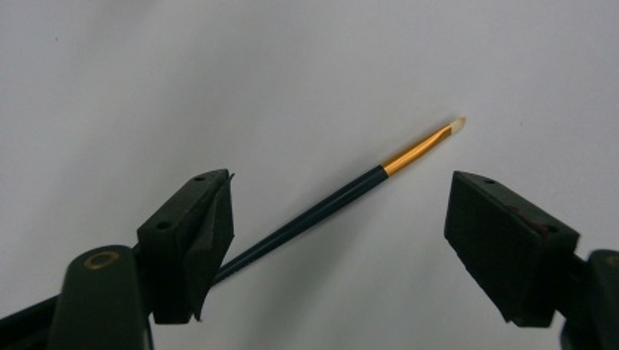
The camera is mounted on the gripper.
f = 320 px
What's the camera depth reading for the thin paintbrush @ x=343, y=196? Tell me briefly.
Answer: Roughly 5.8 inches.
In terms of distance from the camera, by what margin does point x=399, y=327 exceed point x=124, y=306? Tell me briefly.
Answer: 4.0 inches, approximately.
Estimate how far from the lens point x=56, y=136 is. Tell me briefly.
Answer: Depth: 6.0 inches.
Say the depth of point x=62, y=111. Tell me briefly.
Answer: 5.9 inches, roughly.
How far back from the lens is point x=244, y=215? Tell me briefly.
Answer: Close to 6.0 inches.
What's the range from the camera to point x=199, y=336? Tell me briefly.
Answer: Somewhere near 6.1 inches.
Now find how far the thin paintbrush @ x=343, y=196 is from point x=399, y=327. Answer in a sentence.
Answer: That's roughly 2.8 inches.
